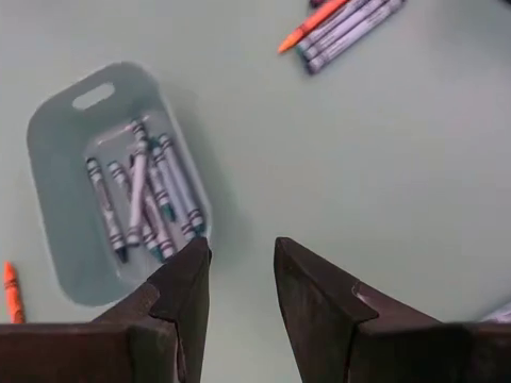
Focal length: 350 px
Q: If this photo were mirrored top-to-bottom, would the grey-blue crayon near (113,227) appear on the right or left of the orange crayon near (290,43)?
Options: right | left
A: left
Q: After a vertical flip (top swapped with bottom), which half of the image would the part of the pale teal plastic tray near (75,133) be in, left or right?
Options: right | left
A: left
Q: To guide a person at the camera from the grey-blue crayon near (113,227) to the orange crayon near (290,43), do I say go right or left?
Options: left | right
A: right
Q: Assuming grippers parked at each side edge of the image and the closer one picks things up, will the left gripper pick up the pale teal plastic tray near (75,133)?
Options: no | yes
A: yes
